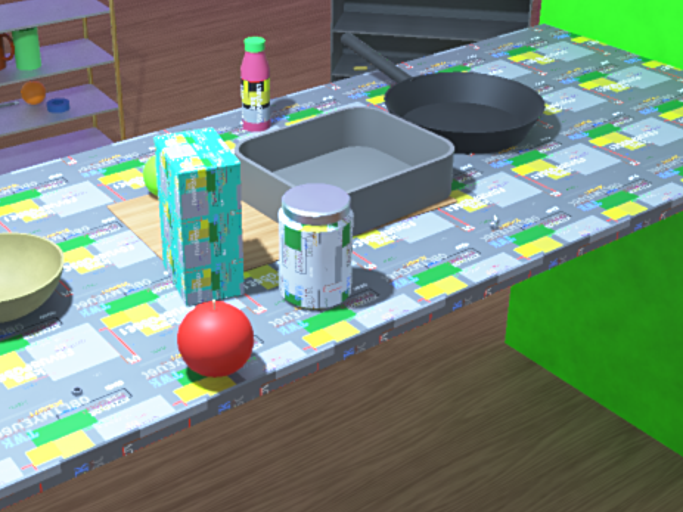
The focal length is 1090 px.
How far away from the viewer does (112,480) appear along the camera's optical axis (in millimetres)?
2068

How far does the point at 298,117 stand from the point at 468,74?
28.3 centimetres

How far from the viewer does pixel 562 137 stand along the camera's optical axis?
5.405ft

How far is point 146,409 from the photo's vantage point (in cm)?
106.9

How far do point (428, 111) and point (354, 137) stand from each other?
18.2 centimetres

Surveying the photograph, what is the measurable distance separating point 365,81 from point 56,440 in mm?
988

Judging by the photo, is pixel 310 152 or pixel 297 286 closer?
pixel 297 286

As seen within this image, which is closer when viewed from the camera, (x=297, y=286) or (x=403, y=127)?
(x=297, y=286)

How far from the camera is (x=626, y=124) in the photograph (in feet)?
5.554

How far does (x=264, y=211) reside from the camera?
141.4 centimetres

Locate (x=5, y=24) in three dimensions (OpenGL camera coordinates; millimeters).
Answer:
(-849, 586, -2695)

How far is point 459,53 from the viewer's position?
6.428 feet

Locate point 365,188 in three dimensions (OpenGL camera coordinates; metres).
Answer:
(0.029, 0.084, -1.351)

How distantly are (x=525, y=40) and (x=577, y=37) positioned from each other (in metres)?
0.098

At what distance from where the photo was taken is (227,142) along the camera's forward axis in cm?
161.9

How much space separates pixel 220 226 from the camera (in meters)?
1.194

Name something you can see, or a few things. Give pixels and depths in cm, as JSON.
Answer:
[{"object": "jar", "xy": [316, 245], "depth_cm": 118.2}, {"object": "bottle", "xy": [255, 86], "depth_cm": 161.5}, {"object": "box", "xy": [199, 214], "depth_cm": 117.6}, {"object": "bin", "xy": [348, 164], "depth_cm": 154.6}]
